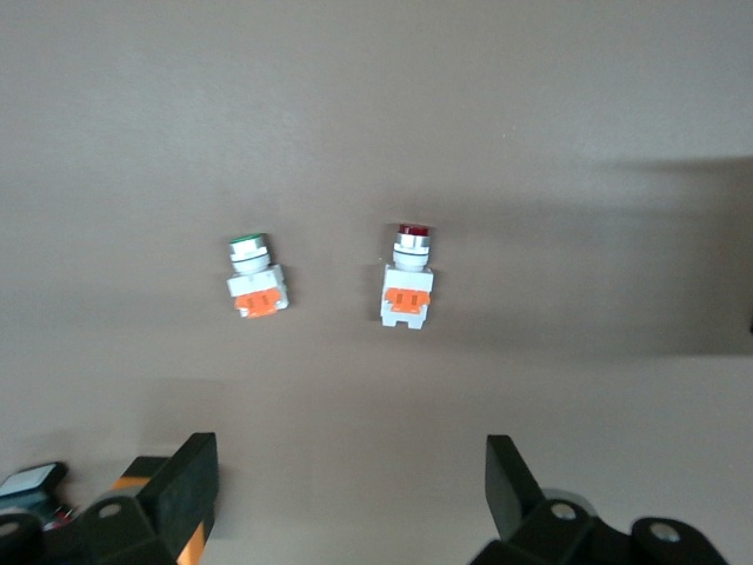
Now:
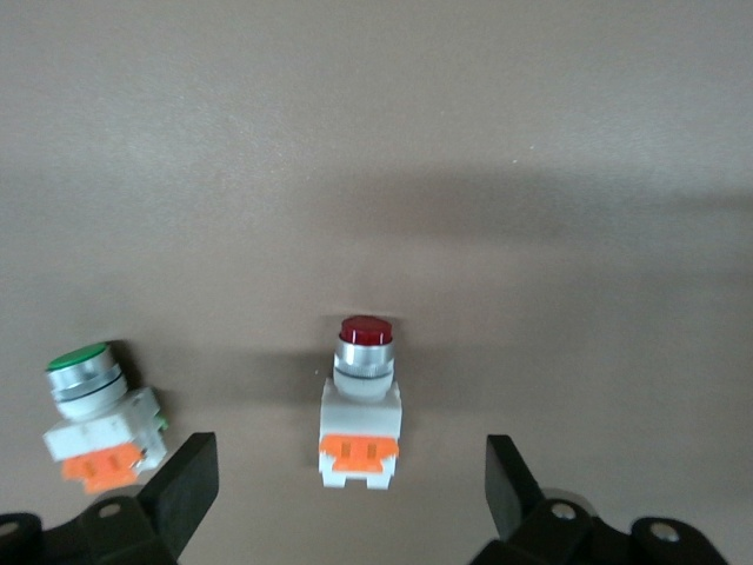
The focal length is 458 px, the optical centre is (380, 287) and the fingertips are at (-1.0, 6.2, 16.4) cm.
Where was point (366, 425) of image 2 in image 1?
[412, 284]
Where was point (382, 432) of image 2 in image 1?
[421, 288]
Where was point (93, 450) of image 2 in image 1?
[254, 291]
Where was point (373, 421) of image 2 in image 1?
[416, 281]
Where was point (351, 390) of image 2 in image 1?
[404, 261]
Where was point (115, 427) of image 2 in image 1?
[269, 277]
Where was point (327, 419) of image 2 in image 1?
[389, 279]
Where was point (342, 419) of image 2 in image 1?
[398, 279]
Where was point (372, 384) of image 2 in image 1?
[416, 258]
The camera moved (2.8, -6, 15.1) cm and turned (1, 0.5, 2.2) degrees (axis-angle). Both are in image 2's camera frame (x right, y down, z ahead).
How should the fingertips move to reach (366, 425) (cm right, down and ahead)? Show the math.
Same point in image 1: (412, 284)
Lens distortion: small
Corrected for the turn = (412, 284) rotated by (-1, -0.5, -2.2) degrees = (408, 291)
Disparity in y = 291 - 425 = -134 px
Pixels from centre = 291 - 287 = 4 px
Depth = (focal length * move down - pixels from centre * move ahead) / disparity = (458 * (-6) - 4 * 15.1) / (-134) = (-2748 - 60.4) / (-134) = -2808.4 / (-134) = 21.0 cm
Right of the camera = (x - centre x) * depth / focal length = (366 - 380) * 21.0 / 458 = -0.6 cm
Down from the camera = (y - centre y) * depth / focal length = (425 - 287) * 21.0 / 458 = 6.3 cm
Offset = (right, down, depth) - fingertips = (-0.6, 6.3, 21.0) - (-1.0, 6.2, 16.4) = (0.4, 0.1, 4.6) cm
Is that point where the fingertips would close? no
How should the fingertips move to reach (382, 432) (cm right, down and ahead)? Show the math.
Same point in image 1: (421, 288)
Lens distortion: small
Corrected for the turn = (421, 288) rotated by (-1, -0.5, -2.2) degrees = (417, 294)
Disparity in y = 294 - 432 = -138 px
Pixels from centre = 294 - 287 = 7 px
Depth = (focal length * move down - pixels from centre * move ahead) / disparity = (458 * (-6) - 7 * 15.1) / (-138) = (-2748 - 105.7) / (-138) = -2853.7 / (-138) = 20.7 cm
Right of the camera = (x - centre x) * depth / focal length = (382 - 380) * 20.7 / 458 = 0.1 cm
Down from the camera = (y - centre y) * depth / focal length = (432 - 287) * 20.7 / 458 = 6.6 cm
Offset = (right, down, depth) - fingertips = (0.1, 6.6, 20.7) - (-1.0, 6.2, 16.4) = (1.1, 0.4, 4.3) cm
Is that point where the fingertips would close? no
